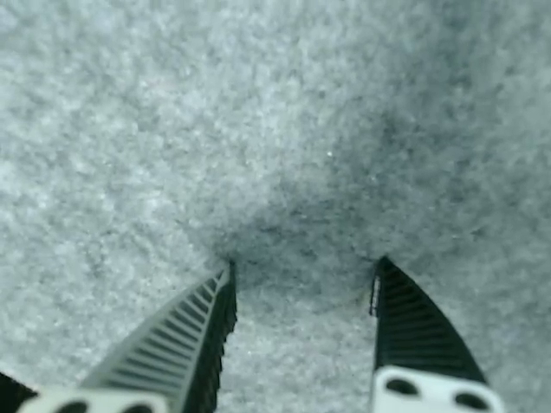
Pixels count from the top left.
**Question:** What is the distance between the camera and the point at (436, 400) in mm?
**Answer:** 86 mm

**Question:** I'd like to know the distance between the point at (444, 358) and the point at (79, 49). [mm]
**Answer:** 114 mm

**Question:** Find the distance between the point at (444, 358) and the camera. [mm]
**Answer:** 102 mm

**Question:** camera to the point at (54, 188) distance pls
[mm]
**Answer:** 100 mm

**Question:** Compute the depth of the point at (24, 60) in camera coordinates. [mm]
**Answer:** 84 mm

**Question:** In the actual world, the point at (436, 400) is how far from the point at (54, 188) in mm?
**Answer:** 103 mm

**Question:** what's the real distance the point at (219, 68) to the point at (182, 118)
[mm]
**Answer:** 15 mm

**Question:** In this image, is the point at (219, 68) over 36 mm away from the camera? Write 1 for yes and 0 for no.
**Answer:** 1

